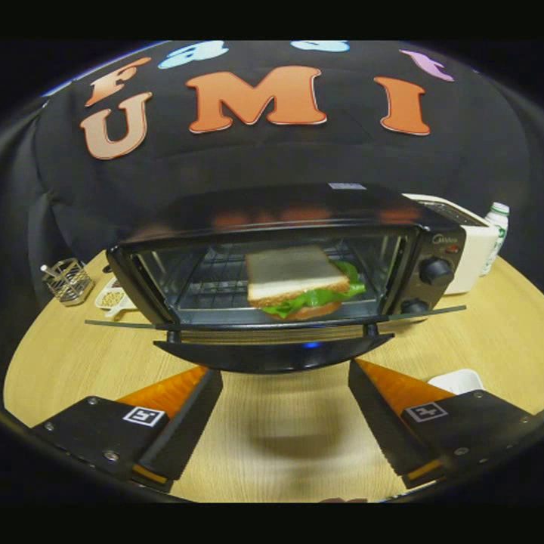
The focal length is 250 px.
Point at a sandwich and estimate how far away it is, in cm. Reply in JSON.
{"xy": [302, 284], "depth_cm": 27.2}
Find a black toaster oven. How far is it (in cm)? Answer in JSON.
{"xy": [214, 319], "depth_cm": 32.4}
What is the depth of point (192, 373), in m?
0.132
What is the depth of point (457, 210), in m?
0.402
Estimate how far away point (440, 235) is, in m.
0.204
